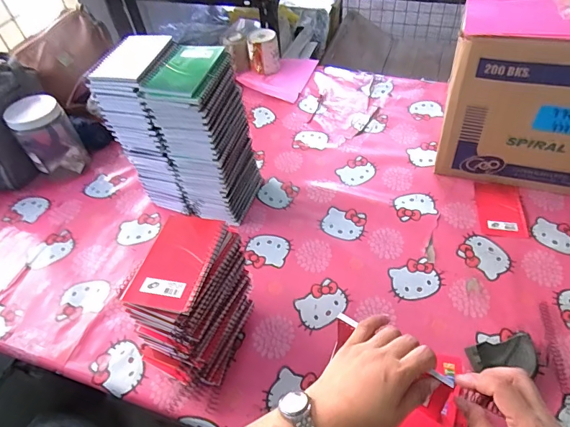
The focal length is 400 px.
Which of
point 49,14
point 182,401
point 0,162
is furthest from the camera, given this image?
point 49,14

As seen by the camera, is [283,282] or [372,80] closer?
[283,282]

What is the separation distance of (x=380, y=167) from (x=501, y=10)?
34.9 cm

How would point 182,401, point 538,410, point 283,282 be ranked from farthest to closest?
1. point 283,282
2. point 182,401
3. point 538,410

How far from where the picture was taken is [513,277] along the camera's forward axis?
2.041 feet

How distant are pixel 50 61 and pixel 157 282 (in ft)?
2.505

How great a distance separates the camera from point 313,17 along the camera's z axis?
1482 mm

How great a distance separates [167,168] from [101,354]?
0.318 meters

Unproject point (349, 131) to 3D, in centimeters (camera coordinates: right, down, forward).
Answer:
(14.9, -18.7, 90.8)

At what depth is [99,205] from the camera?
0.845 metres

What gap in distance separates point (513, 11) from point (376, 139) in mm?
367

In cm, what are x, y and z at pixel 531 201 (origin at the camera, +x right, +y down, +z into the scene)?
(46.2, -2.2, 71.7)

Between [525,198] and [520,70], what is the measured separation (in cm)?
25.8

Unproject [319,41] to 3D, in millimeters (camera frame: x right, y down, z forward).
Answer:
(129, -627, 1449)

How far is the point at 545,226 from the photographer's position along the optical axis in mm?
676

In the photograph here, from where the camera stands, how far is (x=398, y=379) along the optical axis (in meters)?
0.351

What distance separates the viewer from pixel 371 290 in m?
0.639

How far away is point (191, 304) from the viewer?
46.2 cm

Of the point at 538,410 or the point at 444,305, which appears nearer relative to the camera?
the point at 538,410

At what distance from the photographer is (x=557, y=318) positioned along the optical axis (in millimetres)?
571

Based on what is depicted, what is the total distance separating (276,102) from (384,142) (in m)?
0.305

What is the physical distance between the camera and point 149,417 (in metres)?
1.114

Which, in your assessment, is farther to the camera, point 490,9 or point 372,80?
point 372,80
